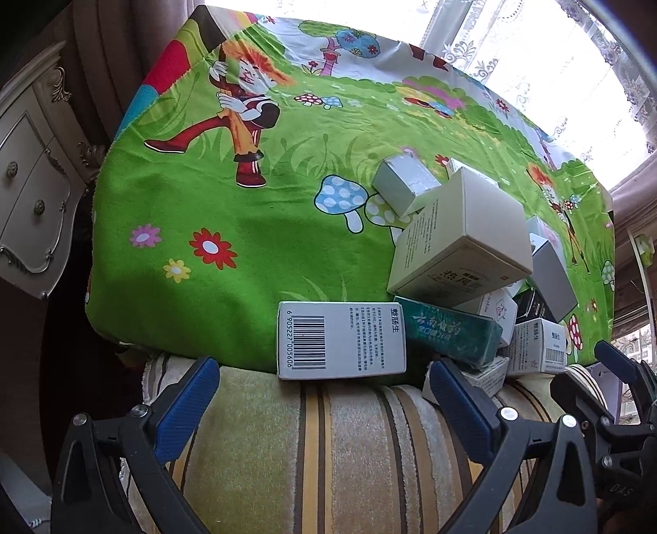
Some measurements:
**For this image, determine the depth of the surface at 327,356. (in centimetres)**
Around 12.0 centimeters.

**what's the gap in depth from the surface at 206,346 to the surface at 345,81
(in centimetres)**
Approximately 17.2 centimeters.

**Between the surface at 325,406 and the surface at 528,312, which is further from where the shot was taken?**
That would be the surface at 528,312.

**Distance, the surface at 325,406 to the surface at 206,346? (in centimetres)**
They're about 8.2 centimeters apart.

